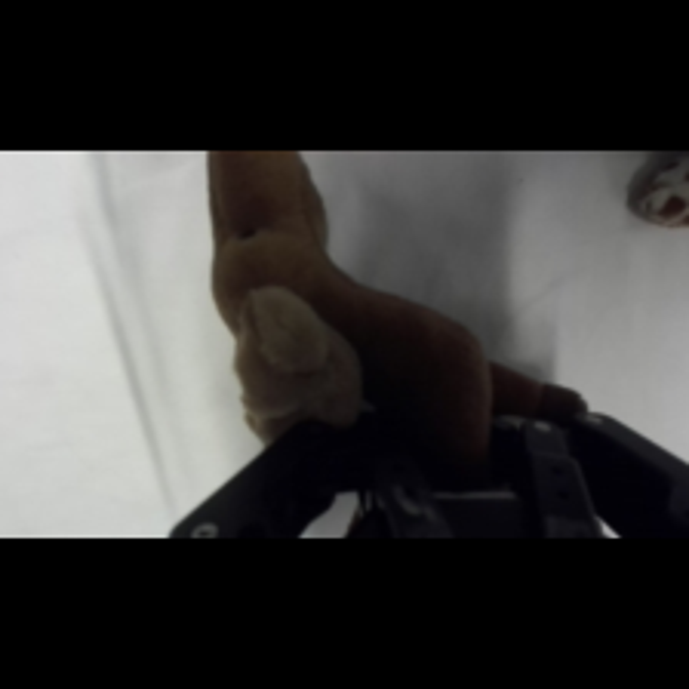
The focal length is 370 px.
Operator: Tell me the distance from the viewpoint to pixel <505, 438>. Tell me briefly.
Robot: The distance from the camera to pixel <505, 438> is 4.4 inches.
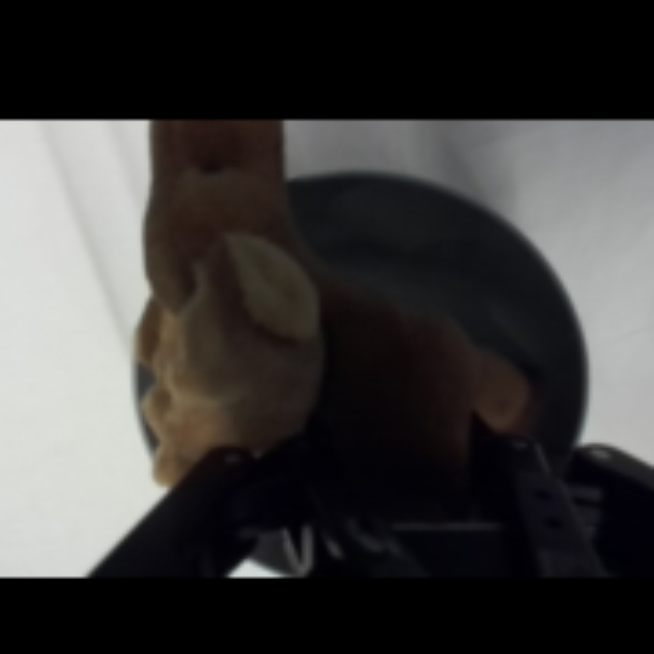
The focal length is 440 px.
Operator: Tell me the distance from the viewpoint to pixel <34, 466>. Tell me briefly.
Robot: The distance from the camera to pixel <34, 466> is 10.3 inches.
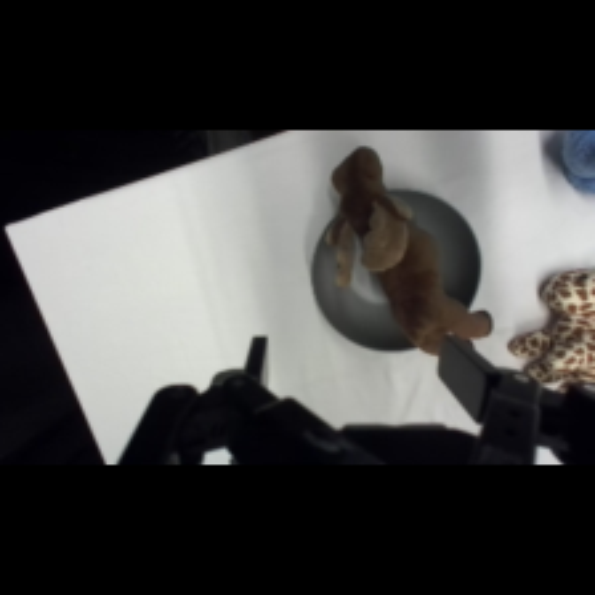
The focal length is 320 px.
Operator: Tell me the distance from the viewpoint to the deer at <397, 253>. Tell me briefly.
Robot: The distance from the camera to the deer at <397, 253> is 10.8 inches.
